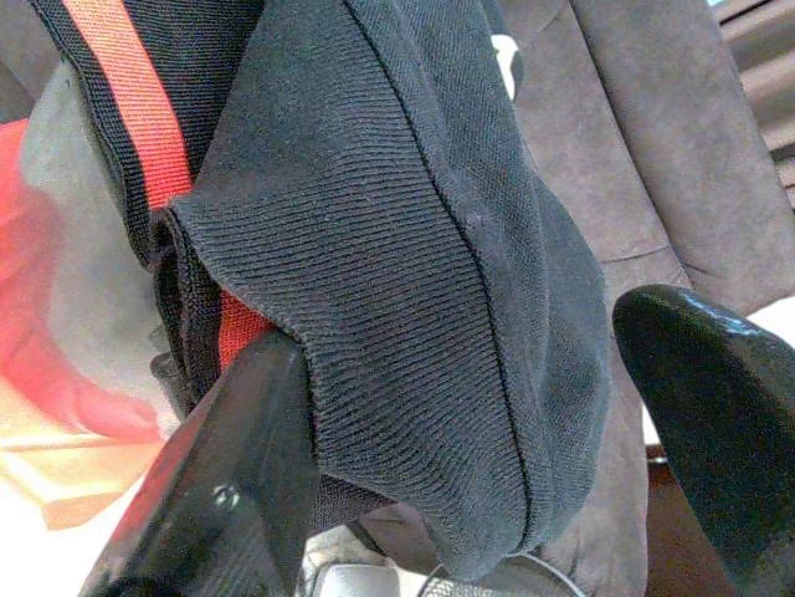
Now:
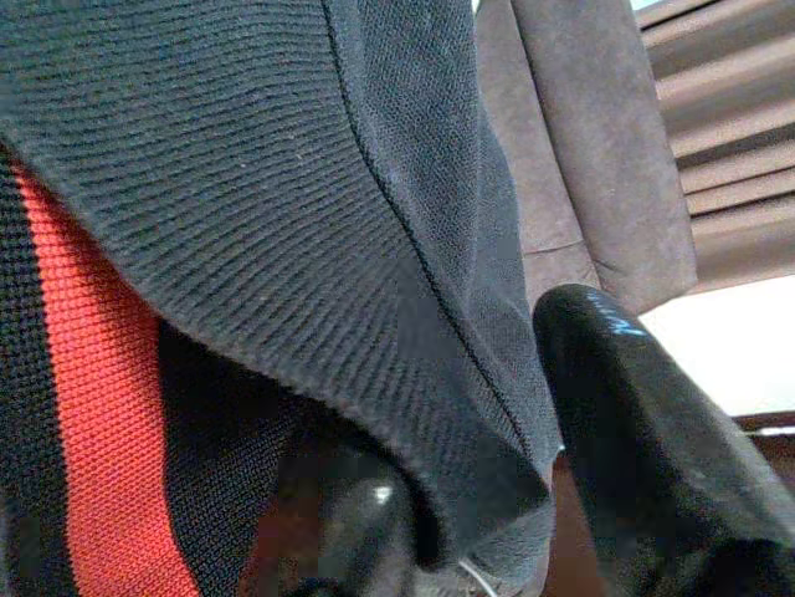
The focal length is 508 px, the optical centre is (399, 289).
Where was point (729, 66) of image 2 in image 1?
out of view
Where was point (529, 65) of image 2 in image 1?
[599, 78]
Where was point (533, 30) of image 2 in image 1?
[600, 44]
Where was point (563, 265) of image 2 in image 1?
[650, 271]
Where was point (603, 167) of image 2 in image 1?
[686, 169]
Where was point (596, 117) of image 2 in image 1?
[675, 120]
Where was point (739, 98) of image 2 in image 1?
out of view
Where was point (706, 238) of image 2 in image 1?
out of view
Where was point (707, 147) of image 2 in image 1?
out of view
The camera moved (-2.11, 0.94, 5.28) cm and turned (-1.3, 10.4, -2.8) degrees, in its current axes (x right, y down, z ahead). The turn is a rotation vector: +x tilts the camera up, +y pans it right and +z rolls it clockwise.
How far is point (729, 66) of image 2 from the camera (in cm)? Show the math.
Same point in image 1: out of view, so can't triangulate
Depth ≈ 95.8 cm
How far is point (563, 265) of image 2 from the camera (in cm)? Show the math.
Same point in image 1: (650, 271)
Lens distortion: small
With the camera's turn undone = (650, 271) rotated by (1.3, -10.4, 2.8) degrees = (545, 270)
Disparity in x = 545 − 563 = -18 px
Pixels from centre = 545 − 399 = 146 px
Depth = (focal length × move right − pixels from centre × move ahead) ÷ disparity = (508 × (-2.11) − 146 × 5.28) ÷ (-18) = (-1071.88 − 770.88) ÷ (-18) = -1842.76 ÷ (-18) = 102.4 cm
